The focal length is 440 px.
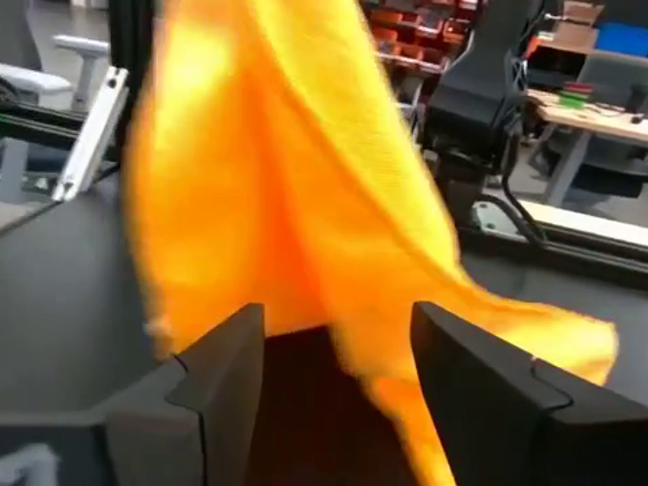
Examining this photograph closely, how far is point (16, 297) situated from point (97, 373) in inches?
3.57

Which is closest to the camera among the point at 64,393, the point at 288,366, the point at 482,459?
the point at 482,459

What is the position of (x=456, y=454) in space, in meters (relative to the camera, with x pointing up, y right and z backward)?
(-0.040, 0.025, -0.084)

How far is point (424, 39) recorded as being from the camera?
5.516 ft

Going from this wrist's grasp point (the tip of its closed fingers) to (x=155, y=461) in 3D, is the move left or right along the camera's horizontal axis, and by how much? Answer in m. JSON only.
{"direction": "left", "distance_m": 0.020}

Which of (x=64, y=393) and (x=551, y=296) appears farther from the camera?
(x=551, y=296)

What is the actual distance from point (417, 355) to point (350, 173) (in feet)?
0.235

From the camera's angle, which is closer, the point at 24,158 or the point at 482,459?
the point at 482,459

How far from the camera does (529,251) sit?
45.4 cm

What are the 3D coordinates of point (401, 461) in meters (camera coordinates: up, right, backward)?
(-0.114, 0.040, -0.231)

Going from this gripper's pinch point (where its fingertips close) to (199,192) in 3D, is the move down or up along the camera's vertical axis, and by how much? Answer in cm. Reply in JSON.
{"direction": "up", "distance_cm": 3.7}

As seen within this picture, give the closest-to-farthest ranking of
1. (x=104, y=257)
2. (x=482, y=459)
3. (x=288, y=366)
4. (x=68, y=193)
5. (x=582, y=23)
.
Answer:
1. (x=482, y=459)
2. (x=288, y=366)
3. (x=104, y=257)
4. (x=68, y=193)
5. (x=582, y=23)

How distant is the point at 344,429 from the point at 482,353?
0.603 ft

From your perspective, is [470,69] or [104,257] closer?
[104,257]

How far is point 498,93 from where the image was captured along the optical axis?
1.295 feet

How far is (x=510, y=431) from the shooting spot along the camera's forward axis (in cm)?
6.7

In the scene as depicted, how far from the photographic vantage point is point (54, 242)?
1.093ft

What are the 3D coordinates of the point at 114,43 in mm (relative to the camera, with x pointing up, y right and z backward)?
(202, -213, -428)

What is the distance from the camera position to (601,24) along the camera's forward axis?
354.9cm

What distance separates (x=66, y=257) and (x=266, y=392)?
19.3 centimetres

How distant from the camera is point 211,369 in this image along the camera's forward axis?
6.9cm

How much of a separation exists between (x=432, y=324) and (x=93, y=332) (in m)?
0.241

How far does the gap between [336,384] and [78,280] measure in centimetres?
19.6

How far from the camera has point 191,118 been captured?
144mm

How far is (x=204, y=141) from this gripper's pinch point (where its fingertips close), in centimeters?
7.9

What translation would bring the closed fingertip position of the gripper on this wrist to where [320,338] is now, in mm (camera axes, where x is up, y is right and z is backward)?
(-46, -6, -191)

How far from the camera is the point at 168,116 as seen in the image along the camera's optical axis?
0.466 ft
